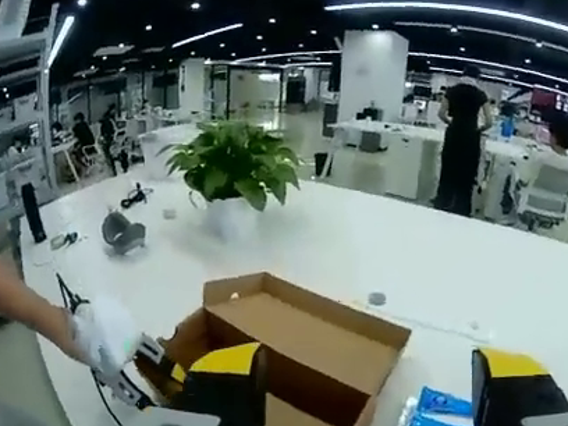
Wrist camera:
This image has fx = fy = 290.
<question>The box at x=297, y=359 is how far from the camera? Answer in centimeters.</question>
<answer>33.9</answer>
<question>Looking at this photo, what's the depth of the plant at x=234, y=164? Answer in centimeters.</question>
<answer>72.1</answer>
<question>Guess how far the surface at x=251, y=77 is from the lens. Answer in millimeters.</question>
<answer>5789</answer>
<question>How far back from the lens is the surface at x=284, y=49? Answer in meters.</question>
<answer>5.558</answer>
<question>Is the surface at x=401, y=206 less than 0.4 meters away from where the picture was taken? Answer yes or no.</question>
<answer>No</answer>
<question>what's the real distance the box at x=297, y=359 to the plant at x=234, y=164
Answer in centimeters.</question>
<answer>50.6</answer>
